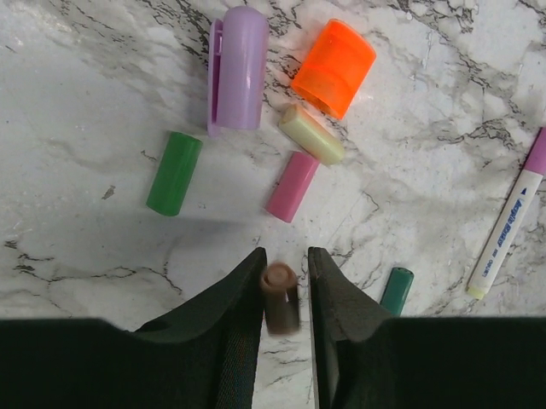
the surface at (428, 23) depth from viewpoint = 0.171 m
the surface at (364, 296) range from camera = 0.092 m
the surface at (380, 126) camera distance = 0.179 m
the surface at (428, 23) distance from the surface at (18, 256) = 0.198 m
